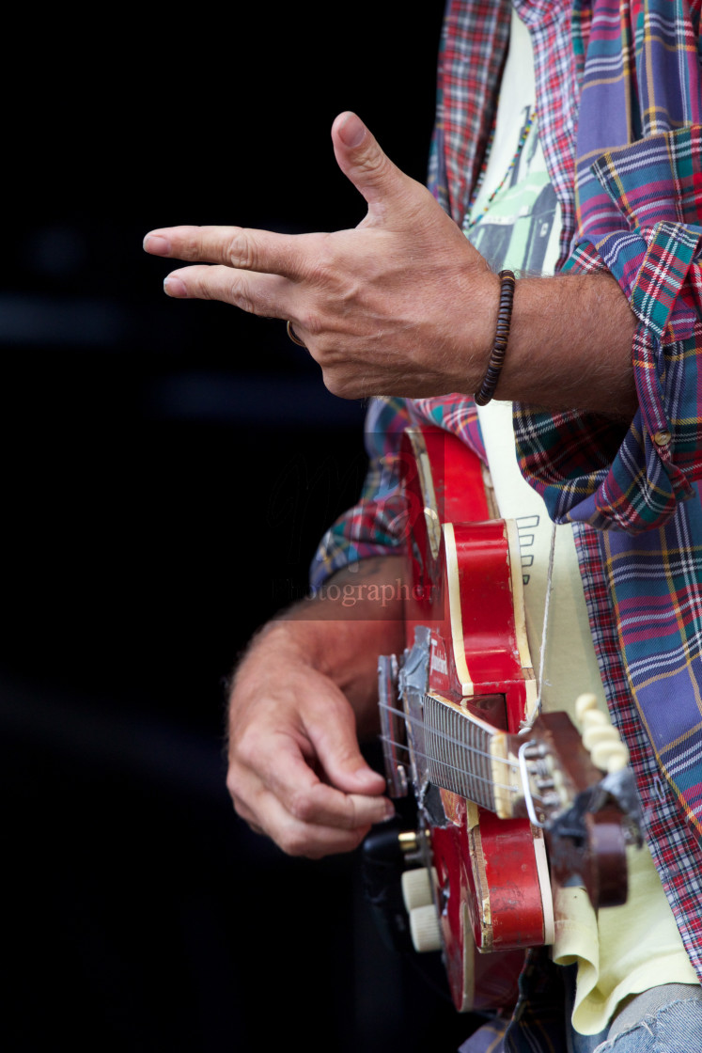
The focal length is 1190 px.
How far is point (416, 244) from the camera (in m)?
0.604
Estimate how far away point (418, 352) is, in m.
0.612
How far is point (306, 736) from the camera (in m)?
0.893
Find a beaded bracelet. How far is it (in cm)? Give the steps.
Pixel: (498, 339)
Edge pixels: (485, 404), (511, 271)
Size in the image = √((511 - 485)² + (404 - 271)²) = 136 px
True size ≈ 7.0 cm
Depth = focal length × true size / size in the image = 1190 × 7.0 / 136 = 61.2 cm
